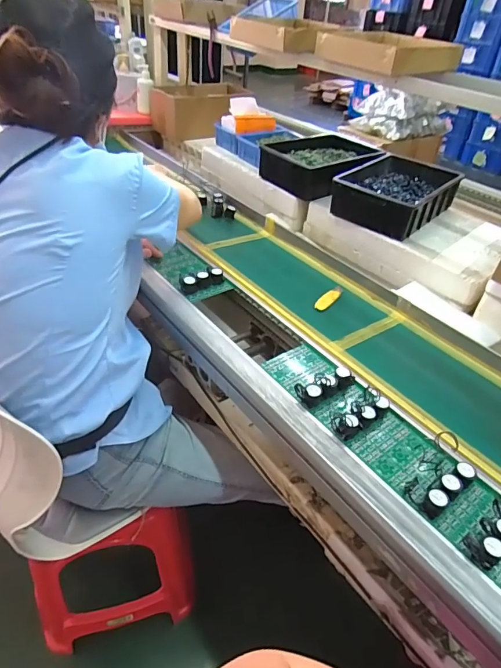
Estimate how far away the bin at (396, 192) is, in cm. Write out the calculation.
Edges: (336, 176), (443, 212)
Actual size ~ 26.7 cm
Size in pixels = sqrt((443 - 336)**2 + (212 - 176)**2) = 113 px
Focal length ~ 430 px
Depth = focal length * actual size / size in pixels = 430 * 26.7 / 113 = 101.6 cm
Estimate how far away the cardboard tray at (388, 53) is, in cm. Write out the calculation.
Edges: (315, 43), (459, 64)
Actual size ~ 30.0 cm
Size in pixels = sqrt((459 - 315)**2 + (64 - 43)**2) = 146 px
Depth = focal length * actual size / size in pixels = 430 * 30.0 / 146 = 88.4 cm
